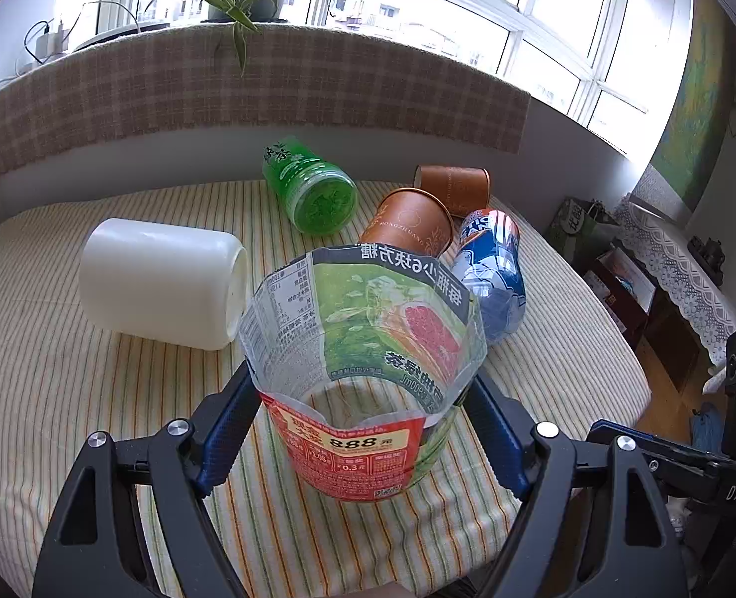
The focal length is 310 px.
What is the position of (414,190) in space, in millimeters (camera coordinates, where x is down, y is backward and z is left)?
(-89, -241, -39)

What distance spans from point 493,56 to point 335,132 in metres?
1.28

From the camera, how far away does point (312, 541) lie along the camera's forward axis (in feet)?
0.38

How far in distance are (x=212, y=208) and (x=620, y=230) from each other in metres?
0.99

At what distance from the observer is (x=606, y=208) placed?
76.1 cm

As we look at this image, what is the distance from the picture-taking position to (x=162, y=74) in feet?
0.71

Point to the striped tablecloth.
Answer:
(60, 369)

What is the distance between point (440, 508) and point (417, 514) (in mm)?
14

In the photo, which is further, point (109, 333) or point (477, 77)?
point (477, 77)

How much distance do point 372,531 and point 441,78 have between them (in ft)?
1.62

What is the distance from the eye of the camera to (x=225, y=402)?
84 millimetres

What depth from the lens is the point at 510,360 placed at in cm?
23.0

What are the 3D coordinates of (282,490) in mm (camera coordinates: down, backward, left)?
(101, -134, 44)

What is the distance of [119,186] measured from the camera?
286mm

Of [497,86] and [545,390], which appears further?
[497,86]

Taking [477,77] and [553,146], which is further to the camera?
[553,146]

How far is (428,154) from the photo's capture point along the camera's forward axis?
0.44m

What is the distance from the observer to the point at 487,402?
0.288 feet
